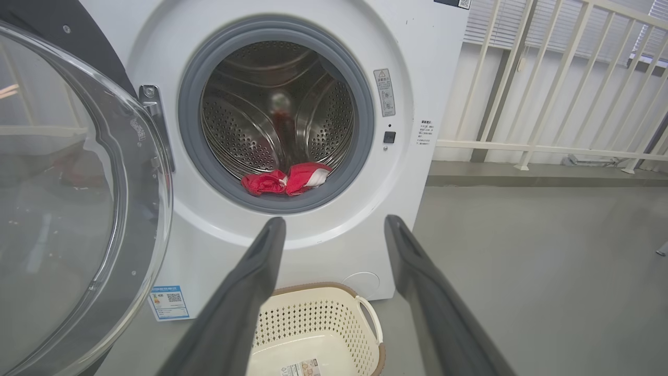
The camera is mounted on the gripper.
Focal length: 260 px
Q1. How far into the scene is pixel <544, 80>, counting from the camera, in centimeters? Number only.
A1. 139.7

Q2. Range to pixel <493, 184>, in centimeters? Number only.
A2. 151.4

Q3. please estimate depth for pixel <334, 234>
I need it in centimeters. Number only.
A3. 53.2

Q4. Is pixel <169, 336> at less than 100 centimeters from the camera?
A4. Yes

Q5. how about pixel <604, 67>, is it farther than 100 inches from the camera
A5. No

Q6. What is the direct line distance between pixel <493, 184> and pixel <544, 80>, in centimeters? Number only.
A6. 65.5

